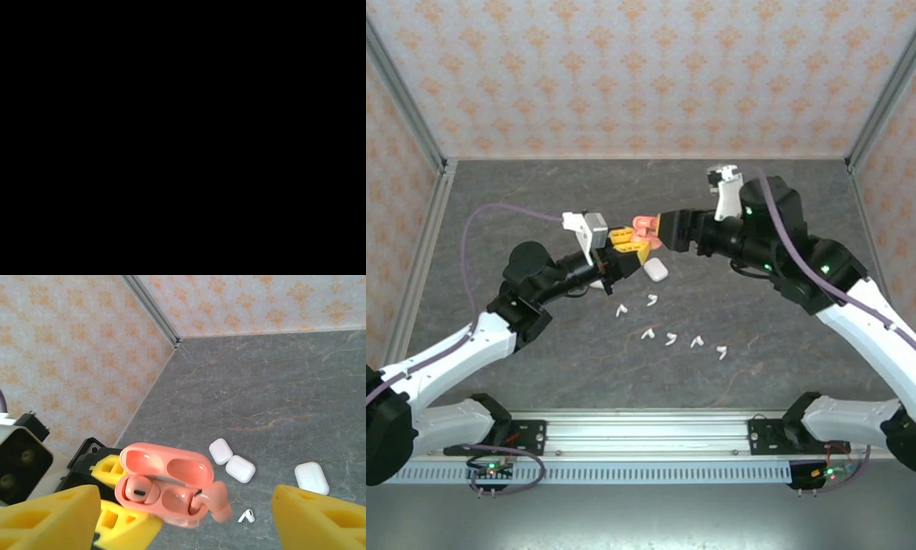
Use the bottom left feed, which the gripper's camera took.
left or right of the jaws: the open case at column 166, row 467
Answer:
left
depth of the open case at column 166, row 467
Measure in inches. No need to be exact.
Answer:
5 in
